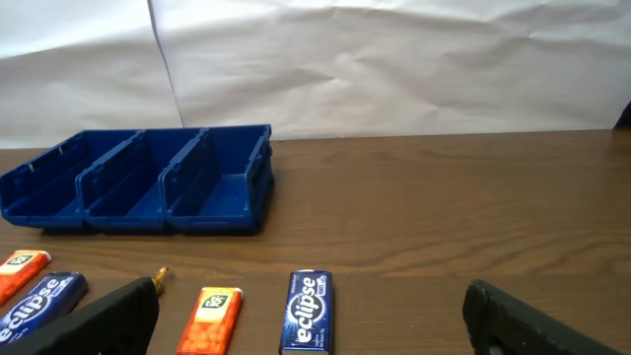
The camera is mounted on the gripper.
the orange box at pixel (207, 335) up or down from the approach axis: down
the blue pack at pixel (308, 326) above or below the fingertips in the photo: below
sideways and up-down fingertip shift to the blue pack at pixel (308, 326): left 1 centimeter and down 14 centimeters
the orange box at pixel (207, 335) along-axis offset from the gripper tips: 9 centimeters
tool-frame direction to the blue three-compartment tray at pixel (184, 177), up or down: down
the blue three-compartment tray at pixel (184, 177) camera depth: 39 centimeters
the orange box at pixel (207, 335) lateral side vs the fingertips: left
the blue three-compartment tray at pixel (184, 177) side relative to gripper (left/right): left
